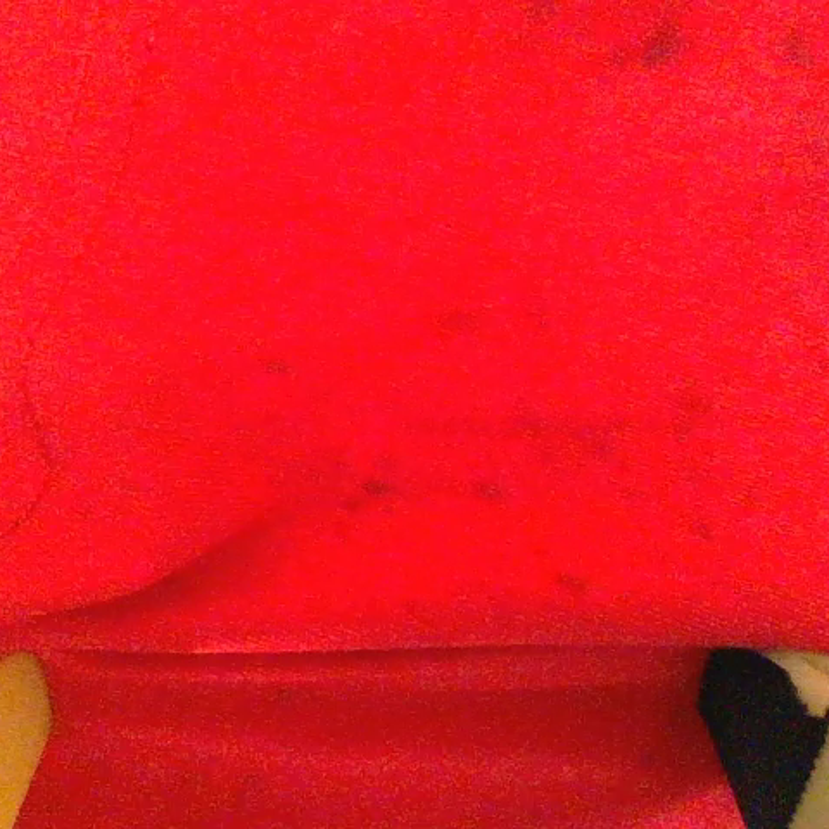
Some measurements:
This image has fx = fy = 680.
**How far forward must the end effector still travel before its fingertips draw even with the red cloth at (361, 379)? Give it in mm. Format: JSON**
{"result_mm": 10}

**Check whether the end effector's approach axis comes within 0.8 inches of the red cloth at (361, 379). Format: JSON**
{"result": false}

